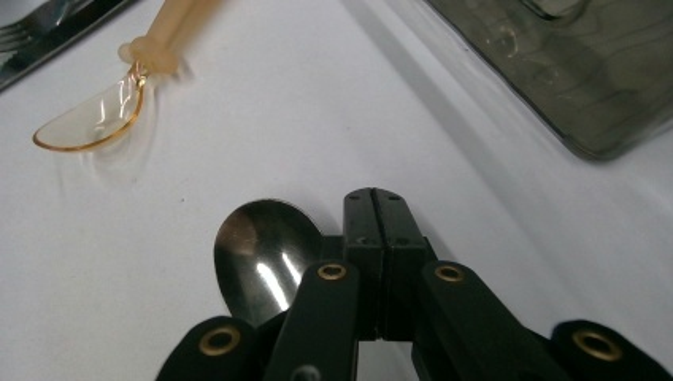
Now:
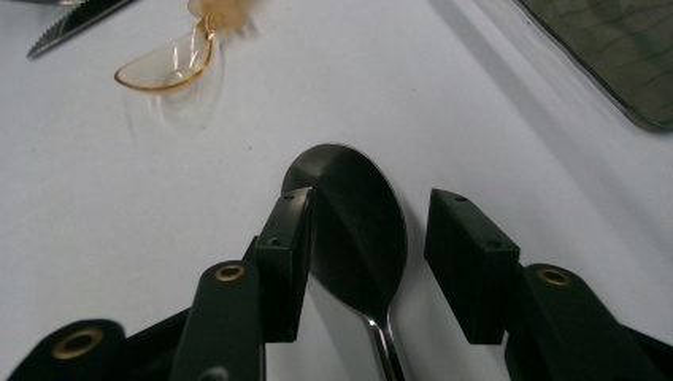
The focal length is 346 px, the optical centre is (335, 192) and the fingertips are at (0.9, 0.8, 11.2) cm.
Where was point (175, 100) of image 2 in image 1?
[107, 153]
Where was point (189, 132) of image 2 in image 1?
[121, 186]
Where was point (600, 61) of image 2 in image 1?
[536, 89]
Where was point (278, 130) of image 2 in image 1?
[211, 180]
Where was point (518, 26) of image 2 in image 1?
[455, 53]
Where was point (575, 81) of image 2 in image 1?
[513, 110]
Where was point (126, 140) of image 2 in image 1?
[55, 199]
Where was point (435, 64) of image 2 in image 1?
[371, 99]
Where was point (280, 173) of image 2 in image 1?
[212, 228]
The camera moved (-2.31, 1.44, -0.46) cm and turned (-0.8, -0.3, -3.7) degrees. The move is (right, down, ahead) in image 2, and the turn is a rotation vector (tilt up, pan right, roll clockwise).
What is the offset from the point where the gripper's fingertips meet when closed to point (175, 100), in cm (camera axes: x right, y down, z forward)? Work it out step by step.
Match in image 1: (107, 153)
Lens distortion: small
With the camera's turn undone = (107, 153) rotated by (0.8, 0.3, 3.7) degrees = (112, 134)
Shift in x = 112 − 175 = -63 px
Pixels from centre = 112 − 335 = -223 px
Depth = (focal length × move right − pixels from centre × move ahead) / shift = (346 × (-2.31) − (-223) × (-0.46)) / (-63) = (-799.26 − 102.58) / (-63) = -901.84 / (-63) = 14.3 cm
Right of the camera = (x − centre x) × depth / focal length = (175 − 335) × 14.3 / 346 = -6.6 cm
Down from the camera = (y − centre y) × depth / focal length = (100 − 192) × 14.3 / 346 = -3.8 cm
Offset = (right, down, depth) − fingertips = (-6.6, -3.8, 14.3) − (0.9, 0.8, 11.2) = (-7.5, -4.6, 3.1) cm
Is that point where the fingertips would close? no
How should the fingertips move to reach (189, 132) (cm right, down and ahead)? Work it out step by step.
Match in image 1: (121, 186)
Lens distortion: small
With the camera's turn undone = (121, 186) rotated by (0.8, 0.3, 3.7) degrees = (124, 167)
Shift in x = 124 − 189 = -65 px
Pixels from centre = 124 − 335 = -211 px
Depth = (focal length × move right − pixels from centre × move ahead) / shift = (346 × (-2.31) − (-211) × (-0.46)) / (-65) = (-799.26 − 97.06) / (-65) = -896.32 / (-65) = 13.8 cm
Right of the camera = (x − centre x) × depth / focal length = (189 − 335) × 13.8 / 346 = -5.8 cm
Down from the camera = (y − centre y) × depth / focal length = (132 − 192) × 13.8 / 346 = -2.4 cm
Offset = (right, down, depth) − fingertips = (-5.8, -2.4, 13.8) − (0.9, 0.8, 11.2) = (-6.7, -3.2, 2.6) cm
Is that point where the fingertips would close? no
